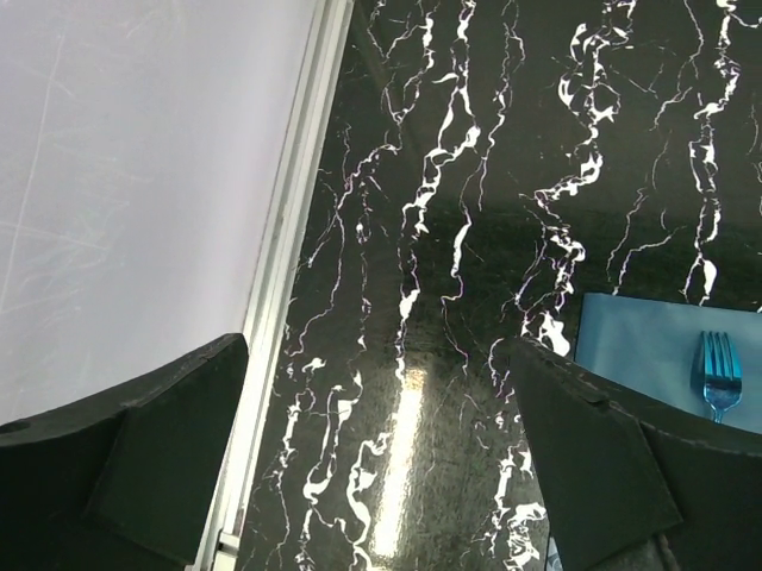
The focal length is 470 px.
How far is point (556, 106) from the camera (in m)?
0.41
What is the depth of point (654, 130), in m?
0.39
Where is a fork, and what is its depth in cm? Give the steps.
Pixel: (720, 357)
Endpoints: (721, 332), (722, 415)
Apparent size = √((722 - 721)² + (415 - 332)²) = 83 px
Real size ≈ 6.3 cm
Depth = focal length × real size / apparent size = 470 × 6.3 / 83 = 35.7 cm
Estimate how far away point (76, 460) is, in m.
0.07
